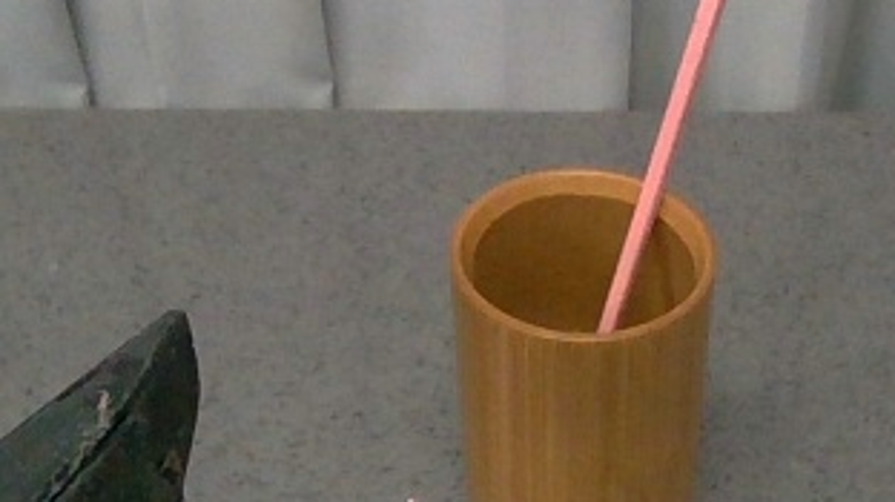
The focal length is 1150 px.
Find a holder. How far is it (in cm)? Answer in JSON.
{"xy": [580, 403], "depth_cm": 33.2}
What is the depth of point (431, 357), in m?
0.49
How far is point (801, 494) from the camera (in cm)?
42.9
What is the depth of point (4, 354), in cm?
49.5
